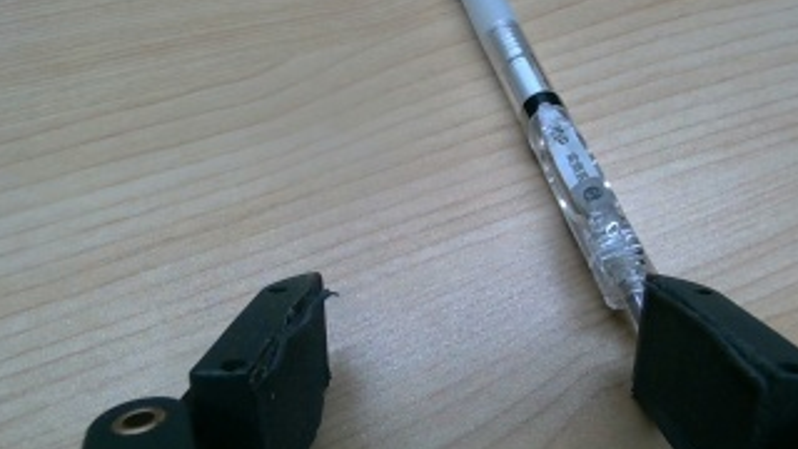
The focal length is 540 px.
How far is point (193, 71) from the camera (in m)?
0.152
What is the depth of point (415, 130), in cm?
14.0
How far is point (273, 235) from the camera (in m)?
0.123
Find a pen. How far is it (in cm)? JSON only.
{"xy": [609, 245], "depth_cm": 9.9}
